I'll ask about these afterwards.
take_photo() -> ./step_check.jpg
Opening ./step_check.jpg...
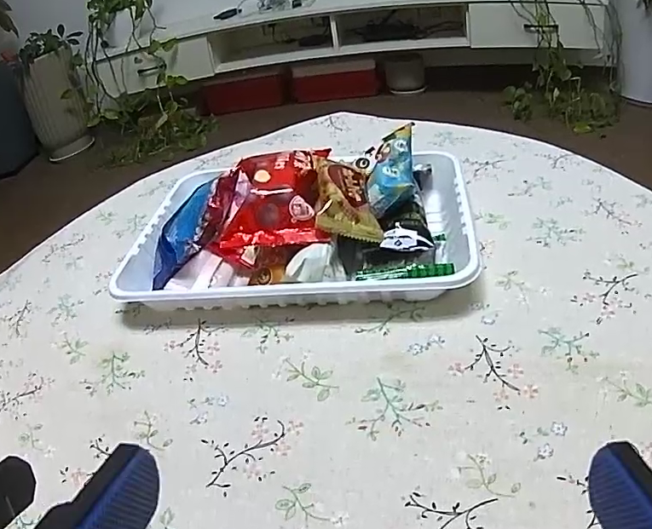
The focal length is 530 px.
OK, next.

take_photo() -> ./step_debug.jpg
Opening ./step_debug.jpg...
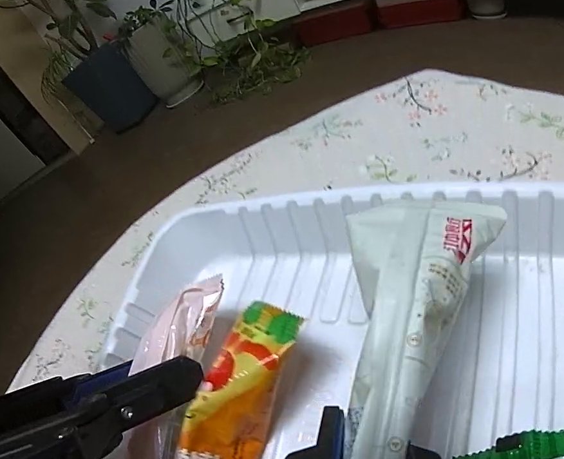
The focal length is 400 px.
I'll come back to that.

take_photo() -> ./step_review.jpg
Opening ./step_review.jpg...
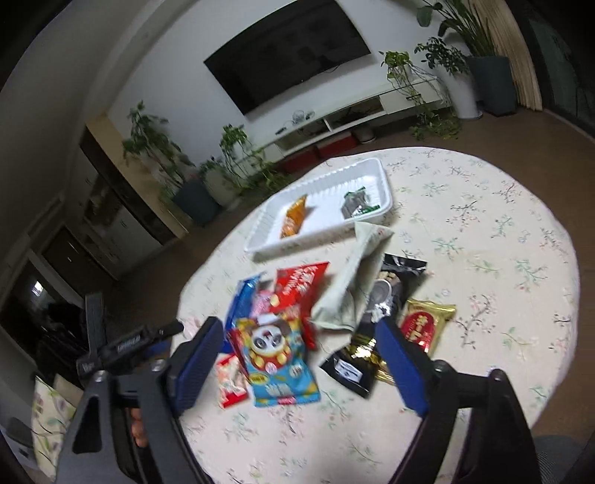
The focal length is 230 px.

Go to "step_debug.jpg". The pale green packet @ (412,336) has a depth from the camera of 9 centimeters.
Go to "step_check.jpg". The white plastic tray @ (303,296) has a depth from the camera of 36 centimeters.
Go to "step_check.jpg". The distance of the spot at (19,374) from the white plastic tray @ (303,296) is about 24 centimeters.
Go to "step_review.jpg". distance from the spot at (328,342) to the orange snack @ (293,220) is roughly 25 centimeters
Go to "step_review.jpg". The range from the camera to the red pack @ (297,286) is 26 centimeters.
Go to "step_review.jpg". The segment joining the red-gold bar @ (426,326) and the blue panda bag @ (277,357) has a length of 15 centimeters.
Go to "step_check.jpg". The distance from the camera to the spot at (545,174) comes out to 48 centimeters.
